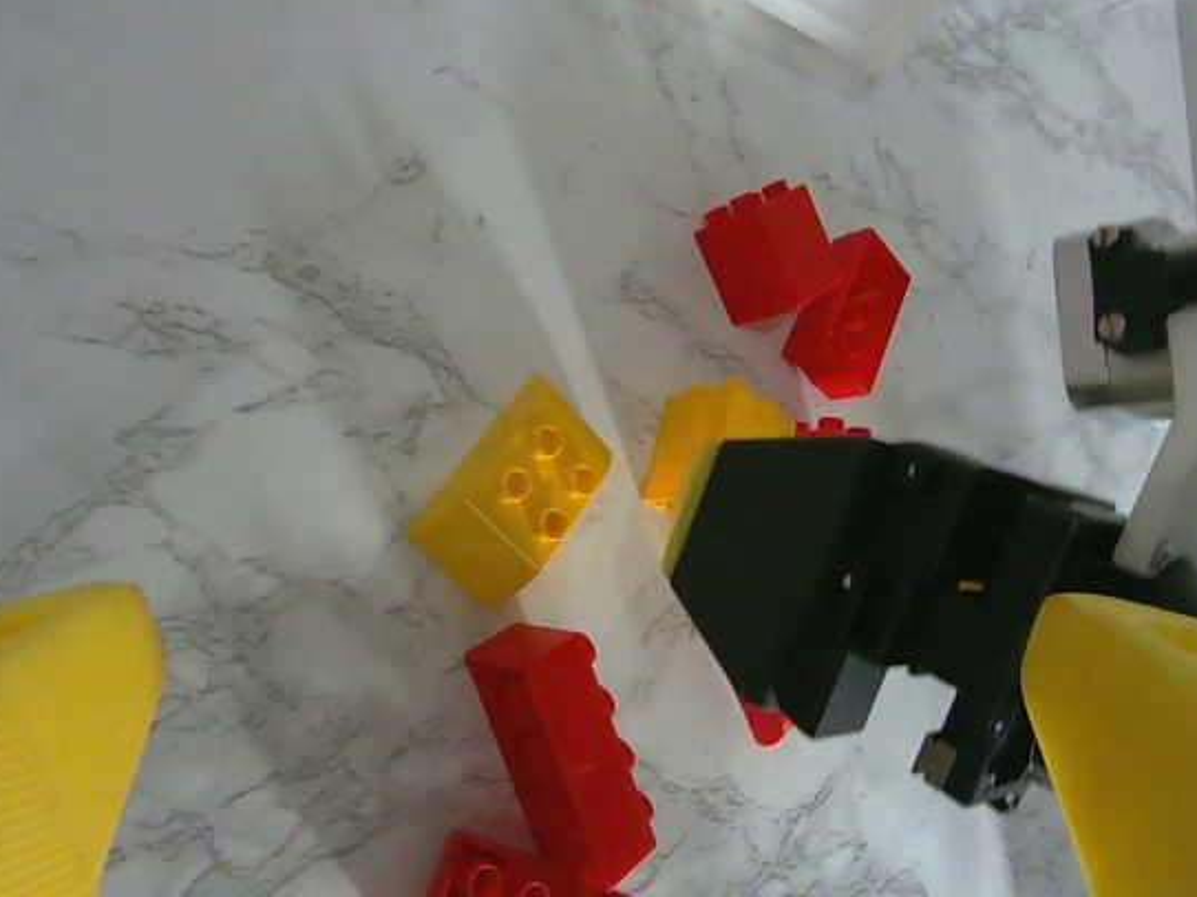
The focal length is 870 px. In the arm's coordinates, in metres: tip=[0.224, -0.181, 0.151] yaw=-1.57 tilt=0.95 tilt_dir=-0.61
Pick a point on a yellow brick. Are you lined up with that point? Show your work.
Yellow brick: at (705, 416)
Going straight down, the gripper lands at: (218, 581)
Error right in the picture ≈ 0.140 m
Error up in the picture ≈ 0.052 m
Picture right, in the arm's axes = (cos(yaw), sin(yaw)) = (cos(-1.57), sin(-1.57)) = (0.001, -1.000)
Picture up, in the arm's axes = (-sin(yaw), cos(yaw)) = (1.000, 0.001)
Move = error right * picture right + error up * picture up = 0.140 * (0.001, -1.000) + 0.052 * (1.000, 0.001) = (0.052, -0.140) m
New position = tip + move = (0.224, -0.181) + (0.052, -0.140) = (0.276, -0.321) m
Distance to move = sqrt(0.052^2 + (-0.140)^2) = 0.149 m
Lined up (within 0.02 m)? 0.149 >= 0.02, so no
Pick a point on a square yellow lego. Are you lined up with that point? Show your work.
Square yellow lego: at (524, 487)
Going straight down, the gripper lands at: (218, 581)
Error right in the picture ≈ 0.071 m
Error up in the picture ≈ 0.025 m
Picture right, in the arm's axes = (cos(yaw), sin(yaw)) = (cos(-1.57), sin(-1.57)) = (0.001, -1.000)
Picture up, in the arm's axes = (-sin(yaw), cos(yaw)) = (1.000, 0.001)
Move = error right * picture right + error up * picture up = 0.071 * (0.001, -1.000) + 0.025 * (1.000, 0.001) = (0.025, -0.071) m
New position = tip + move = (0.224, -0.181) + (0.025, -0.071) = (0.249, -0.252) m
Distance to move = sqrt(0.025^2 + (-0.071)^2) = 0.075 m
Lined up (within 0.02 m)? 0.075 >= 0.02, so no
